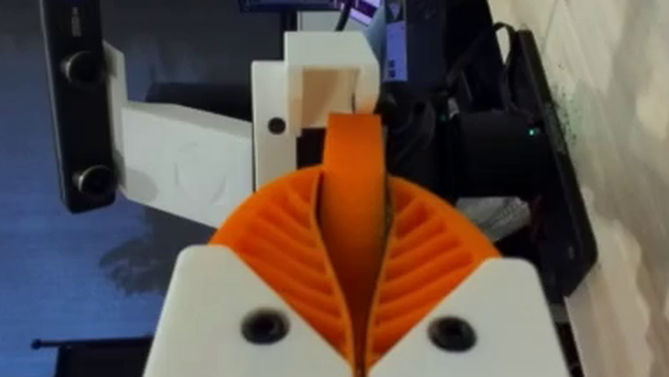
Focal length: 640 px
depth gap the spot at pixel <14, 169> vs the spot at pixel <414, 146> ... 1.33 m.
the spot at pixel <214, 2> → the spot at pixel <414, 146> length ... 1.59 m.
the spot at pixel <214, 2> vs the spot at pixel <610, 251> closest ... The spot at pixel <610, 251>.
